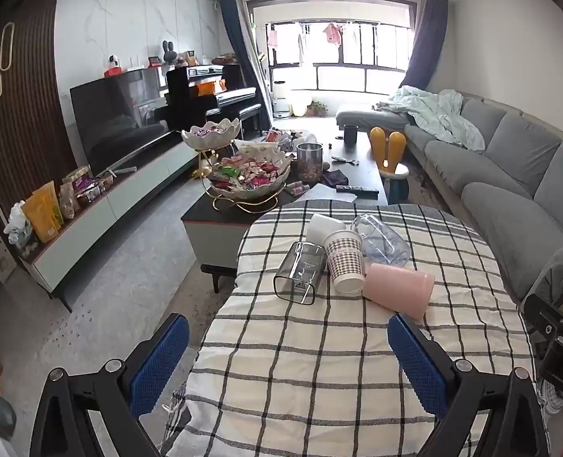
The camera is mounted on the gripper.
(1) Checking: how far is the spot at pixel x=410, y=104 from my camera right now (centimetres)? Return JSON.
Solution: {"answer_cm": 203.6}
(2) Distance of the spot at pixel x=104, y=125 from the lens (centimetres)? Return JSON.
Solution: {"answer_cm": 133.0}
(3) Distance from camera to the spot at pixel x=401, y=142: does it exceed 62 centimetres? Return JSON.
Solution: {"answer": true}
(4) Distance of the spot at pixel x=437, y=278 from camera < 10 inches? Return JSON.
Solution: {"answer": false}
